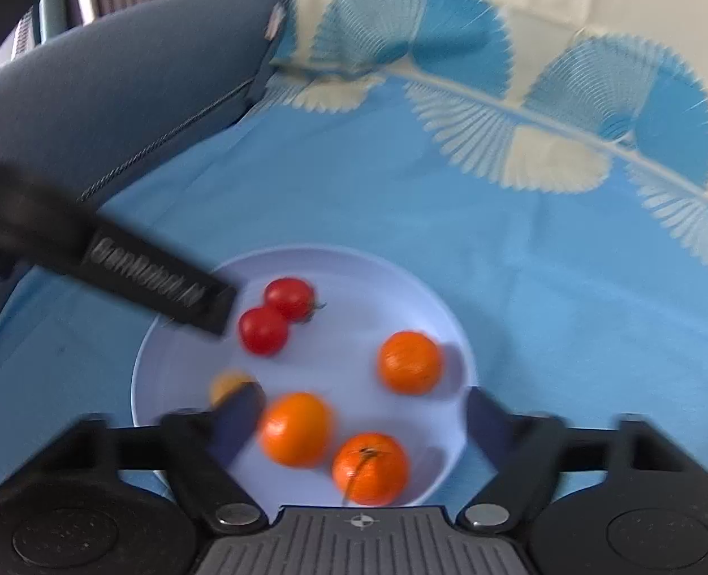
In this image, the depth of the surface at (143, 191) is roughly 14.1 in.
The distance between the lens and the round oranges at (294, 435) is 7.6 in.
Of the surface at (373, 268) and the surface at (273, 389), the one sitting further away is the surface at (373, 268).
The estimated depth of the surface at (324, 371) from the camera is 10.0 in.
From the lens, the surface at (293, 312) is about 10.4 in away.
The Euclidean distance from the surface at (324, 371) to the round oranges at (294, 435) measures 2.5 in.
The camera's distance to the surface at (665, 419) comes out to 8.9 in.
